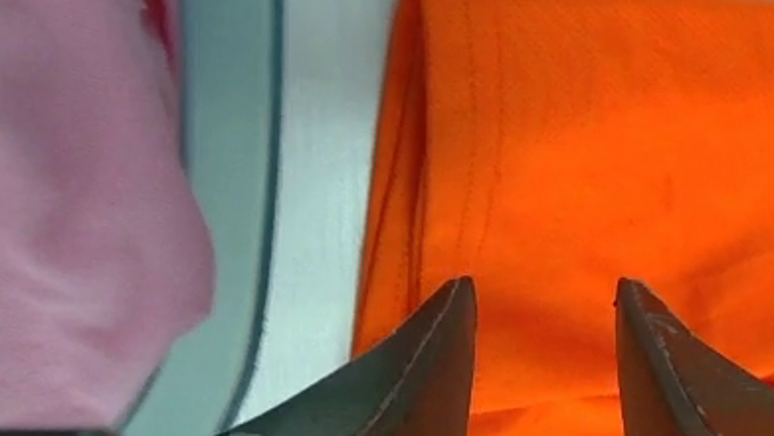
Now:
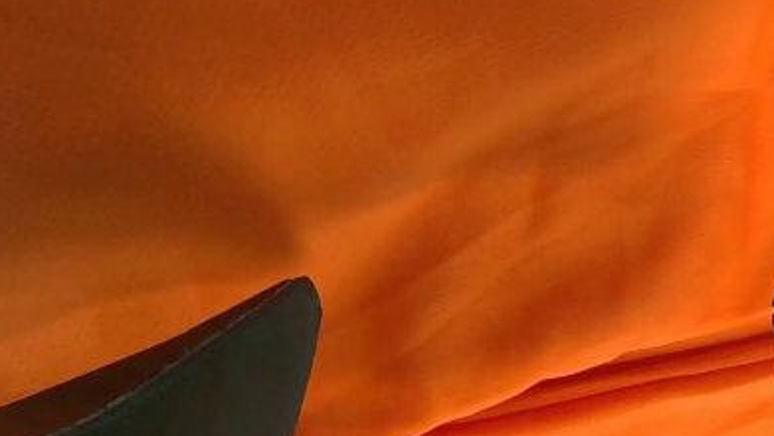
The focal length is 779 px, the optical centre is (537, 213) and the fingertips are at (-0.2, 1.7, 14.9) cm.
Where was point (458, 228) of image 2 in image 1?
[767, 237]
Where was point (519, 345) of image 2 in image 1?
out of view
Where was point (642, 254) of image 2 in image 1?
out of view
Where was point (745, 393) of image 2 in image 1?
out of view
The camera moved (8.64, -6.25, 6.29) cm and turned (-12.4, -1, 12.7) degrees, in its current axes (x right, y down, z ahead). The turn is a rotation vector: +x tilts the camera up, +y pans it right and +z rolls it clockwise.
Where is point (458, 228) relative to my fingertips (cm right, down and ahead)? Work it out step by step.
In image 1: (767, 237)
Lens distortion: small
Corrected for the turn = (767, 237) rotated by (12.4, 1, -12.7) degrees = (768, 13)
Parallax in x = 768 − 458 = 310 px
Pixels from centre = 768 − 537 = 231 px
Depth = (focal length × move right − pixels from centre × move ahead) ÷ parallax = (779 × 8.64 − 231 × 6.29) ÷ 310 = (6730.56 − 1452.99) ÷ 310 = 5277.57 ÷ 310 = 17.0 cm
Right of the camera = (x − centre x) × depth ÷ focal length = (458 − 537) × 17.0 ÷ 779 = -1.7 cm
Down from the camera = (y − centre y) × depth ÷ focal length = (228 − 213) × 17.0 ÷ 779 = 0.3 cm
From the fingertips = (right, down, depth) − fingertips = (-1.7, 0.3, 17.0) − (-0.2, 1.7, 14.9) = (-1.5, -1.4, 2.1) cm
Would the fingertips close on that exact spot? no
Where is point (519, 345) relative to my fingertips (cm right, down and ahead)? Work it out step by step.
In image 1: out of view, so can't triangulate
Depth by eye ≈ 17.8 cm
Right of the camera = (x − centre x) × depth ÷ focal length = (519 − 537) × 17.8 ÷ 779 = -0.4 cm
Down from the camera = (y − centre y) × depth ÷ focal length = (345 − 213) × 17.8 ÷ 779 = 3.0 cm
From the fingertips = (right, down, depth) − fingertips = (-0.4, 3.0, 17.8) − (-0.2, 1.7, 14.9) = (-0.2, 1.3, 2.9) cm
Would the fingertips close on that exact spot? no
